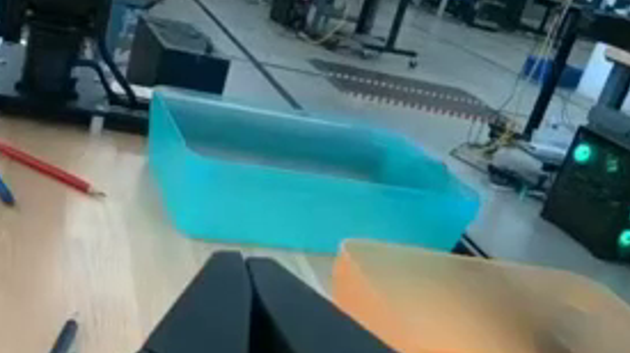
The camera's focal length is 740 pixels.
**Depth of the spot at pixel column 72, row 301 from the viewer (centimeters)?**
approximately 42.7 centimeters

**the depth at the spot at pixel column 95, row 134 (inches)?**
approximately 28.3 inches

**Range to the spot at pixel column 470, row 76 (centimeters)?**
approximately 500.2 centimeters

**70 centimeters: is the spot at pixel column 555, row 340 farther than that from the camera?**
no

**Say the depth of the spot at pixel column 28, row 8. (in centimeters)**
approximately 68.3 centimeters

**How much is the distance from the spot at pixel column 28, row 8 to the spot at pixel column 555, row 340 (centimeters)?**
approximately 53.4 centimeters

